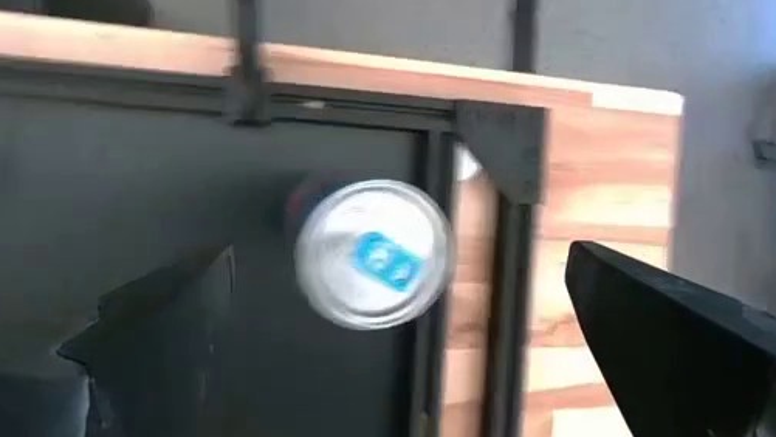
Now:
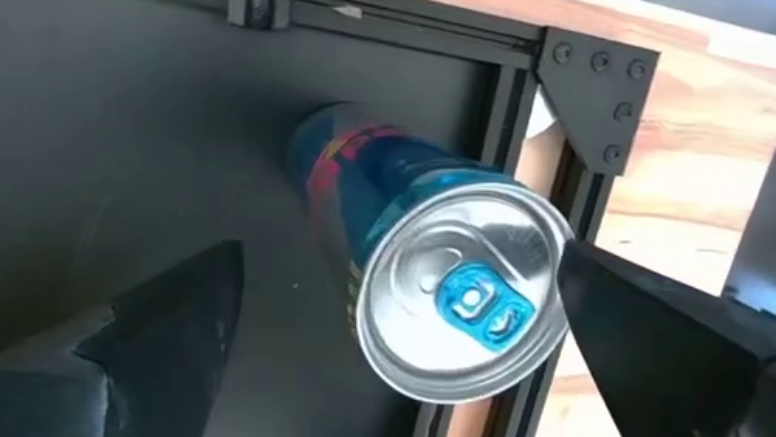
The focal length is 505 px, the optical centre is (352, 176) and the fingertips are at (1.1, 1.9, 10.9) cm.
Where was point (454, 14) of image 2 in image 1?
[391, 99]
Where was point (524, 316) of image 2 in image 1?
[418, 268]
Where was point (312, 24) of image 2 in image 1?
[288, 116]
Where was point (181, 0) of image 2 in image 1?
[189, 110]
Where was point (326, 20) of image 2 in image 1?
[298, 113]
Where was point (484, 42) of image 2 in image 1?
[414, 116]
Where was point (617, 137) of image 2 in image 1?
[530, 174]
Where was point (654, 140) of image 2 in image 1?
[571, 178]
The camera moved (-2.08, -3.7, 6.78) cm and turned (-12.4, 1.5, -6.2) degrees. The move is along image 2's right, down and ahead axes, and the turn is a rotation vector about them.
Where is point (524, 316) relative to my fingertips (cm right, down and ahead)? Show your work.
Same point in image 1: (418, 268)
Lens distortion: small
Corrected for the turn = (418, 268) rotated by (12.4, -1.5, 6.2) degrees = (399, 164)
Parallax in y = 164 - 316 = -152 px
Pixels from centre = 164 - 176 = -12 px
Depth = (focal length × move down - pixels from centre × move ahead) / parallax = (505 × (-3.7) - (-12) × 6.78) / (-152) = (-1868.5 - (-81.36)) / (-152) = -1787.14 / (-152) = 11.8 cm
Right of the camera = (x - centre x) × depth / focal length = (524 - 352) × 11.8 / 505 = 4.0 cm
Down from the camera = (y - centre y) × depth / focal length = (316 - 176) × 11.8 / 505 = 3.3 cm
From the fingertips = (right, down, depth) - fingertips = (4.0, 3.3, 11.8) - (1.1, 1.9, 10.9) = (2.9, 1.4, 0.9) cm
Would closing now pinch that exact spot? maybe
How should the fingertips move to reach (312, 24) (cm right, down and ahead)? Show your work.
Same point in image 1: (288, 116)
Lens distortion: small
Corrected for the turn = (288, 116) rotated by (12.4, -1.5, 6.2) degrees = (284, -8)
Parallax in y = -8 - 24 = -32 px
Pixels from centre = -8 - 176 = -184 px
Depth = (focal length × move down - pixels from centre × move ahead) / parallax = (505 × (-3.7) - (-184) × 6.78) / (-32) = (-1868.5 - (-1247.52)) / (-32) = -620.98 / (-32) = 19.4 cm
Right of the camera = (x - centre x) × depth / focal length = (312 - 352) × 19.4 / 505 = -1.5 cm
Down from the camera = (y - centre y) × depth / focal length = (24 - 176) × 19.4 / 505 = -5.8 cm
From the fingertips = (right, down, depth) - fingertips = (-1.5, -5.8, 19.4) - (1.1, 1.9, 10.9) = (-2.6, -7.7, 8.5) cm
Would closing now pinch that exact spot? no
